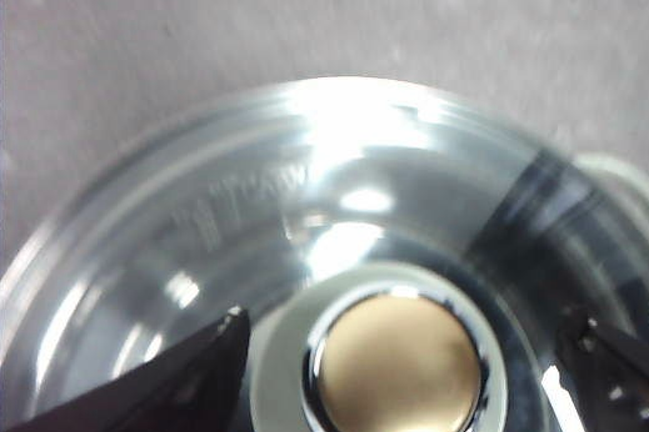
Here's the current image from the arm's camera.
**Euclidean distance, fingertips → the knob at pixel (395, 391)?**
0.6 inches

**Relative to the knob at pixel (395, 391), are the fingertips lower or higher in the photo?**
higher

